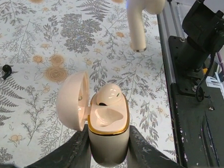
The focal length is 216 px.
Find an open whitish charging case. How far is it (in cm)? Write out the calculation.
Location: (108, 131)
Edges: (66, 78), (127, 147)
Size in pixels = √((127 − 66)² + (147 − 78)²) = 92 px
Physical size ≈ 4.9 cm
Distance = focal length × physical size / size in pixels = 216 × 4.9 / 92 = 11.5 cm
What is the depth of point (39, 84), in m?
0.408
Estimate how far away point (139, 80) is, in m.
0.467
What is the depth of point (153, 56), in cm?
52.4
